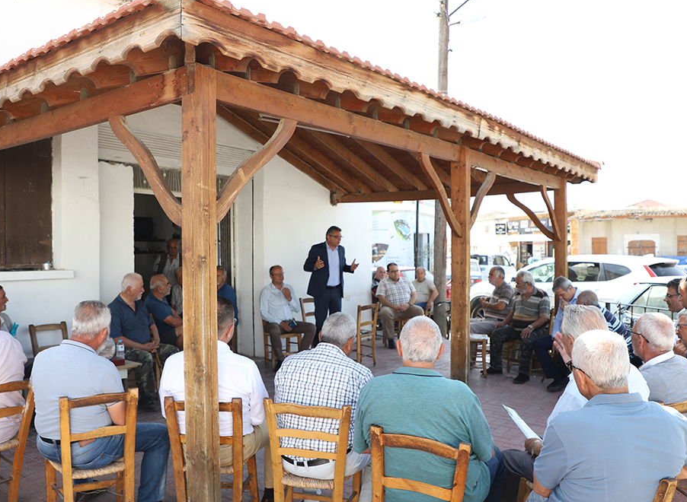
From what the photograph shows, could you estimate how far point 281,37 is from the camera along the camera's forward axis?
2810 millimetres

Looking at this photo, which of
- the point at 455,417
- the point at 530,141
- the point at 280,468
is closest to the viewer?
the point at 455,417

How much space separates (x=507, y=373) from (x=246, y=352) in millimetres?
3524

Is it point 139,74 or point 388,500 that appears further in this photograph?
point 139,74

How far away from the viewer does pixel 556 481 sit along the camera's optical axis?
6.26 feet

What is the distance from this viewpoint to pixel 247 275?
7313 millimetres

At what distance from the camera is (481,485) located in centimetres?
238

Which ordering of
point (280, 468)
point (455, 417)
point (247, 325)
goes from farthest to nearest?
point (247, 325)
point (280, 468)
point (455, 417)

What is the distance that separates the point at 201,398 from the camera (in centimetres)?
271

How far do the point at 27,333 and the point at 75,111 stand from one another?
2.77 meters

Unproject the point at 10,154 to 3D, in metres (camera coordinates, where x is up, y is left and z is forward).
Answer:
(0.96, 3.28, 5.33)

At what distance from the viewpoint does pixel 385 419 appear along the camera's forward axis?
2.28m

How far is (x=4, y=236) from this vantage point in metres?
5.28

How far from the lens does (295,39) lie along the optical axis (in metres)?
2.86

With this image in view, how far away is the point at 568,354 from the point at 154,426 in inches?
94.0

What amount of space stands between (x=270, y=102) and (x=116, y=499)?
257 cm

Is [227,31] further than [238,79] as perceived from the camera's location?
No

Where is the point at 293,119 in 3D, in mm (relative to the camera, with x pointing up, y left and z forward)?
(826, 311, 3344)

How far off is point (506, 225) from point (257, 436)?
32.3m

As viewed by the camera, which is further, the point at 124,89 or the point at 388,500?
the point at 124,89

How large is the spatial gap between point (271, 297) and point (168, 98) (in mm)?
4152

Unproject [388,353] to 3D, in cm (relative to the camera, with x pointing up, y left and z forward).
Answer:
(-154, -67, 801)

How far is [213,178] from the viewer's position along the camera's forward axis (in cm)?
277
